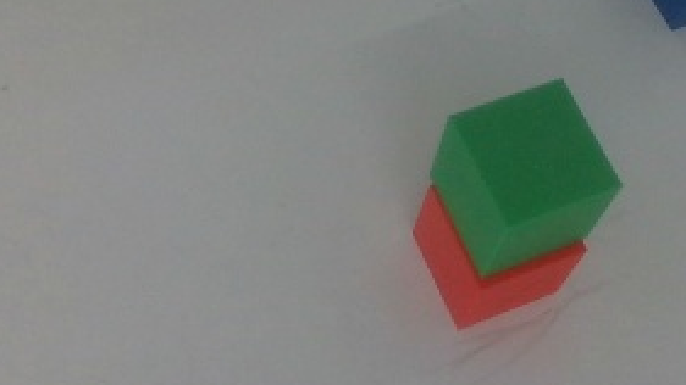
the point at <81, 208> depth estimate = 0.50 meters.
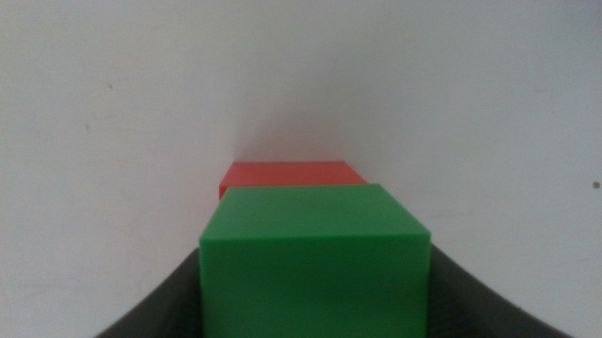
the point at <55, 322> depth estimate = 0.18 meters.
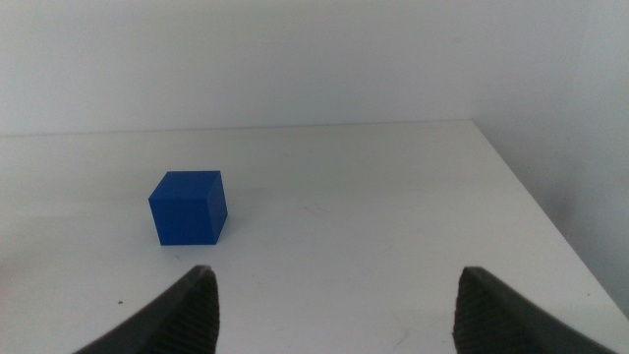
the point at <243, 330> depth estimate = 0.32 meters.
